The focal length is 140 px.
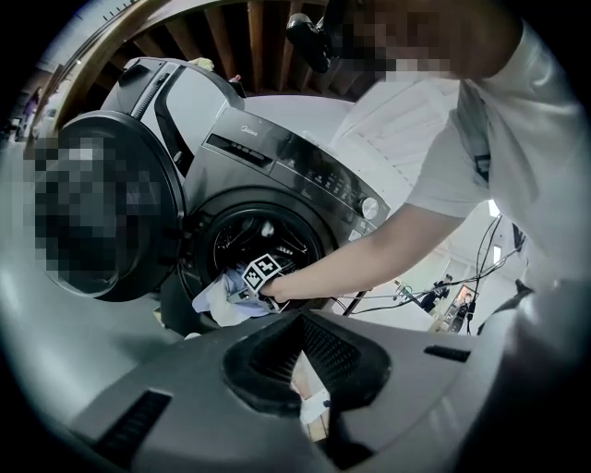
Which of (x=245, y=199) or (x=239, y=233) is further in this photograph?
(x=239, y=233)

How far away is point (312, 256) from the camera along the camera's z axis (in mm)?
413

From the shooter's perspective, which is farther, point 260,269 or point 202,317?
point 202,317

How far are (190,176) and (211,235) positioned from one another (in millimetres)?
164

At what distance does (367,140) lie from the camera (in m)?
2.218

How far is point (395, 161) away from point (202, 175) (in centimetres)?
325.8

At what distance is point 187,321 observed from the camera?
40.3 centimetres

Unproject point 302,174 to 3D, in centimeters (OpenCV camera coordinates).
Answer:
(1.1, -16.0, 32.9)

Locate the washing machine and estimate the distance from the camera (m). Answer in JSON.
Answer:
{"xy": [305, 165], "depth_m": 0.325}

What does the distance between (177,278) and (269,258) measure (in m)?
0.311

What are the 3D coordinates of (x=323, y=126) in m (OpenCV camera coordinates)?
(0.348, -1.517, 1.568)

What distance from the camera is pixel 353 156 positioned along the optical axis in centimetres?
285.9

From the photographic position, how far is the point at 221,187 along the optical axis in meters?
0.309

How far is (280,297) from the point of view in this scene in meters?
0.346

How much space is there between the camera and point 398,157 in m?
2.107

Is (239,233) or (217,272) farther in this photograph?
(239,233)

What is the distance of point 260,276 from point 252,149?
322mm

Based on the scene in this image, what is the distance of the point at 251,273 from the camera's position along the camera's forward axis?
358 millimetres
